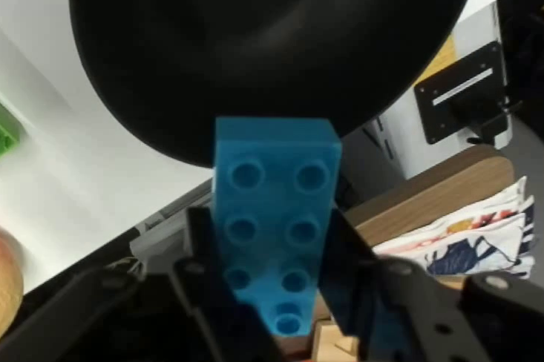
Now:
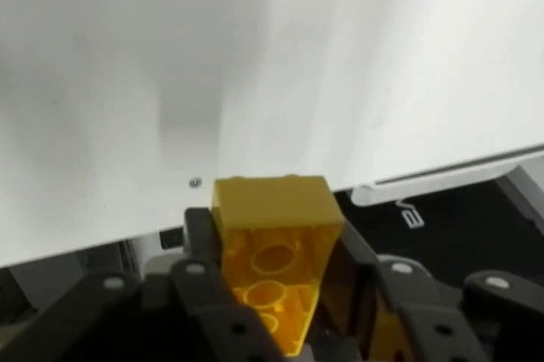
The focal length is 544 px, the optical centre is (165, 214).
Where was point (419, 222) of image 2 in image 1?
out of view
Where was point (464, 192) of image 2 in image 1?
out of view
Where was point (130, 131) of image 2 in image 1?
out of view
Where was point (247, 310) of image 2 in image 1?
on the gripper
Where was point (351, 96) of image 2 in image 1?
out of view
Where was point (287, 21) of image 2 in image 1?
out of view
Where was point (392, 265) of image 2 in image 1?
on the gripper
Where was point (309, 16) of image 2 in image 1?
out of view
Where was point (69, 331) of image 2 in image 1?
on the gripper
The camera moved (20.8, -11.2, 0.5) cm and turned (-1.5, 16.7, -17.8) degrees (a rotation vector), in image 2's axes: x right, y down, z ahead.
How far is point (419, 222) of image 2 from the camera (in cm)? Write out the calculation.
Same point in image 1: out of view, so can't triangulate
Depth by eye ~ 110.2 cm
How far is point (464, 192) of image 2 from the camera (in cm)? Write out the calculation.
Same point in image 1: out of view, so can't triangulate
Depth by eye ~ 115.6 cm
